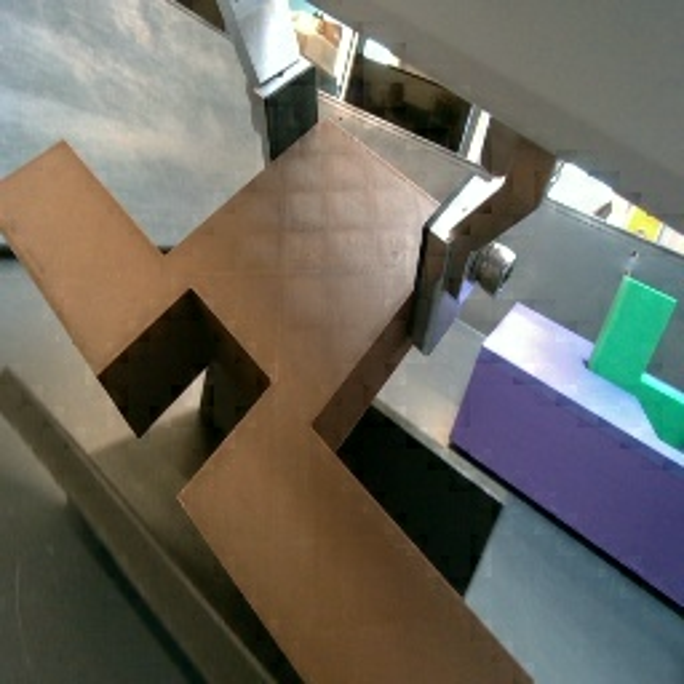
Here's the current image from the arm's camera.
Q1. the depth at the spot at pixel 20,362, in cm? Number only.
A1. 17.4

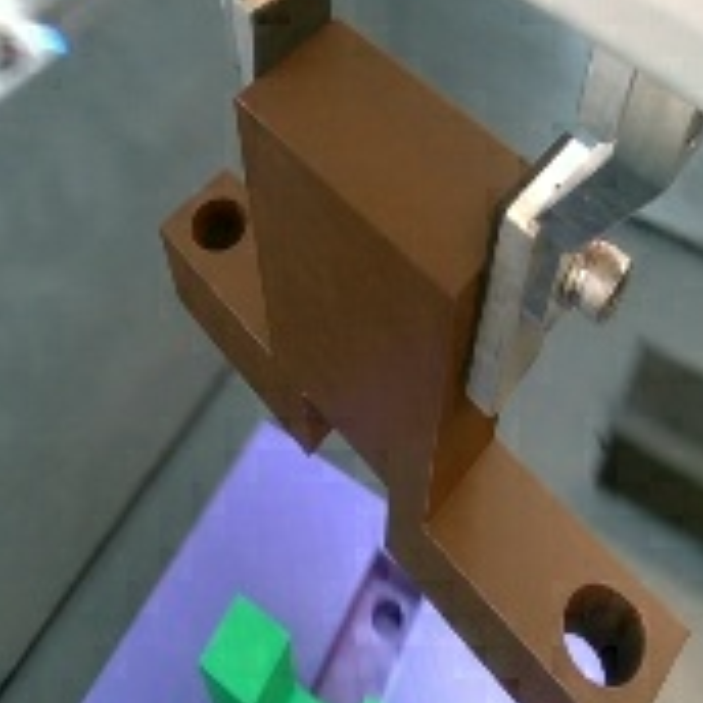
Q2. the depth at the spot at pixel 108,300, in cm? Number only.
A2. 44.0

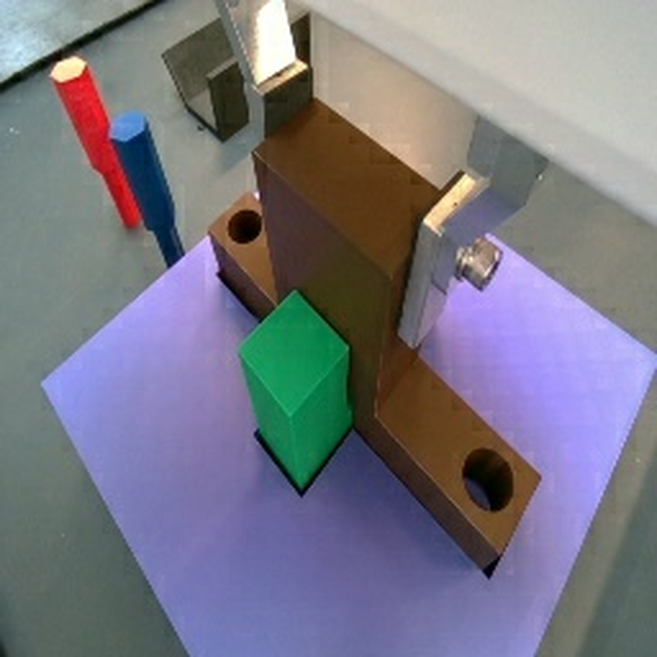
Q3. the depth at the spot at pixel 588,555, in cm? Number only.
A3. 21.6

